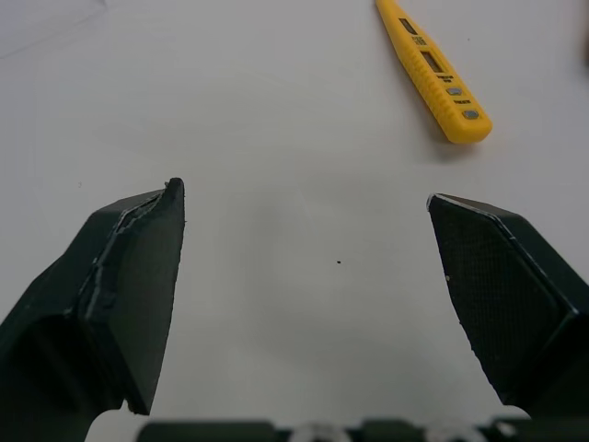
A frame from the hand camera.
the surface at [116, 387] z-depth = 6.2 cm.
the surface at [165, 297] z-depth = 7.9 cm.
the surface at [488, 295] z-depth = 7.2 cm.
